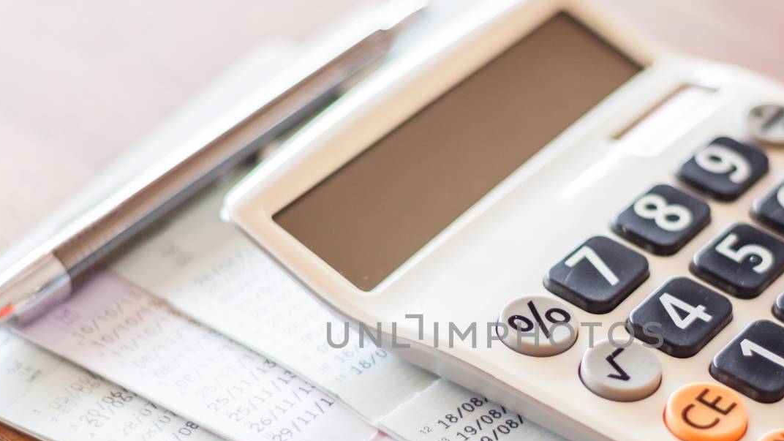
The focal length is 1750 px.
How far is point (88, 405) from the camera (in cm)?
31.2
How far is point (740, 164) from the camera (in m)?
0.328
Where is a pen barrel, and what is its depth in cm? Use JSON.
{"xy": [173, 187], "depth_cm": 34.3}
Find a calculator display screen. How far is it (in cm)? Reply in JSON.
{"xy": [456, 150], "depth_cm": 32.8}
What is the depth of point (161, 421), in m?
0.309
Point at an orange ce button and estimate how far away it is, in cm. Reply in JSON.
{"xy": [706, 415], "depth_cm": 28.9}
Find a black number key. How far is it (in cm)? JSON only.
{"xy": [679, 317], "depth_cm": 30.2}
